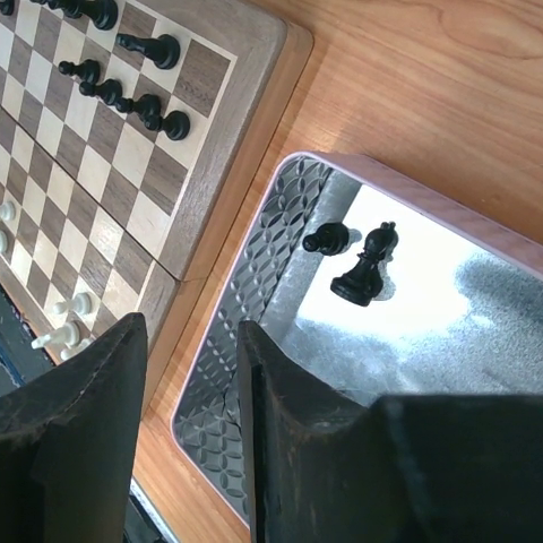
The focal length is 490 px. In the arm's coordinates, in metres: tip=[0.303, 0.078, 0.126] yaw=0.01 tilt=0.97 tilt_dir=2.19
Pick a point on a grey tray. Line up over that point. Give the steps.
Grey tray: pixel (266, 272)
Spot straight below the gripper: (329, 287)
Gap right in the image ≈ -0.036 m
Gap up in the image ≈ 0.004 m
Image right, in the arm's axes = (cos(yaw), sin(yaw)) = (cos(0.01), sin(0.01)) = (1.000, 0.010)
Image up, in the arm's axes = (-sin(yaw), cos(yaw)) = (-0.010, 1.000)
Move = gap right · image right + gap up · image up = -0.036 · (1.000, 0.010) + 0.004 · (-0.010, 1.000) = (-0.036, 0.004) m
New position = tip + move = (0.303, 0.078) + (-0.036, 0.004) = (0.267, 0.082) m
Distance to move = √((-0.036)² + 0.004²) = 0.036 m
Lined up before the move (within 0.02 m)? 0.036 ≥ 0.02, so no
